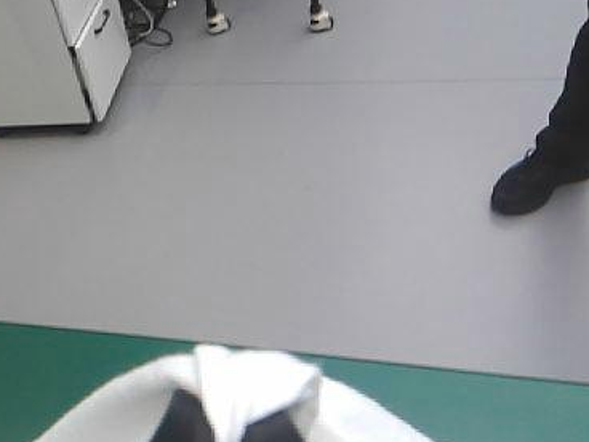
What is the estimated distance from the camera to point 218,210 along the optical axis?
79.63 inches

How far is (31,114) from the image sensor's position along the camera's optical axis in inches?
89.74

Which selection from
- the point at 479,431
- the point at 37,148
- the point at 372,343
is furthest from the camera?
the point at 37,148

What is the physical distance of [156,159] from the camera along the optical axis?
221.5 cm

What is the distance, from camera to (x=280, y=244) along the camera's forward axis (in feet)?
6.248

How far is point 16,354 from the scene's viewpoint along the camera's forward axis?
0.683 meters

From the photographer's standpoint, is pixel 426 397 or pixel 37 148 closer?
pixel 426 397

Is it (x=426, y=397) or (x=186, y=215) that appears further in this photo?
(x=186, y=215)

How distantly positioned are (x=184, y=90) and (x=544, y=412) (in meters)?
2.024

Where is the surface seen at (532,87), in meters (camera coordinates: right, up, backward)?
(0.655, 0.372, -2.306)

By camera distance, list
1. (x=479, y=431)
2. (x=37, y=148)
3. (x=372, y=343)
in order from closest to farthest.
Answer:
(x=479, y=431) < (x=372, y=343) < (x=37, y=148)

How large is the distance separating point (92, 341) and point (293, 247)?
1222 mm

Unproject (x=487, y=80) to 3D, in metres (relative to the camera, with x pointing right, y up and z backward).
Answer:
(0.546, 0.401, -2.355)

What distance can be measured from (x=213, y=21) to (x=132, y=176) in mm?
817

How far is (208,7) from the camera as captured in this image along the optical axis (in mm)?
2732

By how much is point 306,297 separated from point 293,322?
0.080 metres

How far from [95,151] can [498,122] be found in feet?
3.701

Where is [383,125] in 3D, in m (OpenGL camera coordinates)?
(0.244, 0.264, -2.241)

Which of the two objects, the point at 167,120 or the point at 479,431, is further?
the point at 167,120

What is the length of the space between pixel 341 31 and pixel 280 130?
57.4 cm

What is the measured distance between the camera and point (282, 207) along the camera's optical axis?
6.599ft

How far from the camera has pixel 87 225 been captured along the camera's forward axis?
2.025 m

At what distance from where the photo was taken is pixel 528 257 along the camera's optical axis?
1810mm
